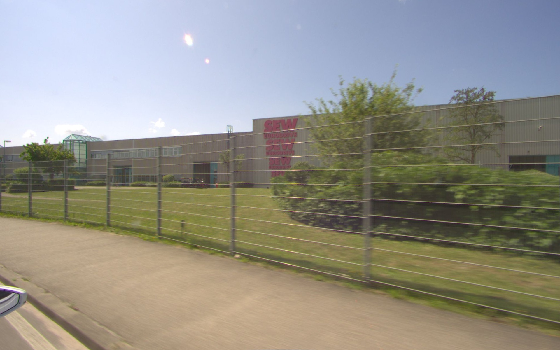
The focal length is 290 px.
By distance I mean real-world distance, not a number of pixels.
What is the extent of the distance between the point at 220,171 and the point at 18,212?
1749 inches

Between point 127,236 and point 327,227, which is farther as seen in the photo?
point 127,236

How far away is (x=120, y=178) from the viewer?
7.70 m

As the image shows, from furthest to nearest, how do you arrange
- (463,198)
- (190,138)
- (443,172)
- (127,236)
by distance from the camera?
(190,138) > (127,236) > (443,172) > (463,198)

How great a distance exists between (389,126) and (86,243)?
9839 mm

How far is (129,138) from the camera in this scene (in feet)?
211

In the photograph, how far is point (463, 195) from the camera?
16.3ft

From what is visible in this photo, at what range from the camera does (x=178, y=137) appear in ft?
195

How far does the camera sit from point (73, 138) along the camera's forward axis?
221ft

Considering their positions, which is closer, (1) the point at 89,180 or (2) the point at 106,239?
(2) the point at 106,239

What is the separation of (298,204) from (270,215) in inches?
50.2

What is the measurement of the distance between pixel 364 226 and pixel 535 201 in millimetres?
2704

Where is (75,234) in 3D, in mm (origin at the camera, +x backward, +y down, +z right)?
(-7553, 1365, -5397)

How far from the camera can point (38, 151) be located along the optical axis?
31.2 m

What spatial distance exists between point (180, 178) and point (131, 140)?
6632 centimetres

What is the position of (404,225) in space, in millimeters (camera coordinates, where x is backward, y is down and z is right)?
(-5356, 821, 2316)

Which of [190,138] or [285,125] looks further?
[190,138]

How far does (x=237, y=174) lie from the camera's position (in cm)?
510

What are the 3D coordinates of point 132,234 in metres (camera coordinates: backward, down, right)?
(-7.29, 1.31, -3.77)

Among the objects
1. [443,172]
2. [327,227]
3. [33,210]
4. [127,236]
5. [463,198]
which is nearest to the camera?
[463,198]

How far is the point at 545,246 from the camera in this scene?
4162 mm

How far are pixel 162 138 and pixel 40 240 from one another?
58398 millimetres

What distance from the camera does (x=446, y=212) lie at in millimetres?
5531
